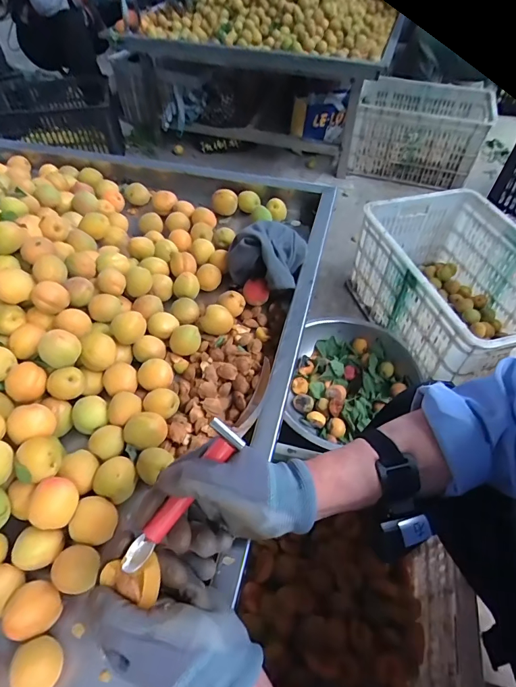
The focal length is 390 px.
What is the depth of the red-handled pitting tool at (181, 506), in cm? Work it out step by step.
Opposite edges: (235, 432), (120, 567)
True size across the line of sight ≈ 14.1 cm
Size in pixels = √((235 - 120)² + (567 - 432)²) = 177 px
Depth = focal length · true size / size in pixels = 390 · 14.1 / 177 = 31.1 cm
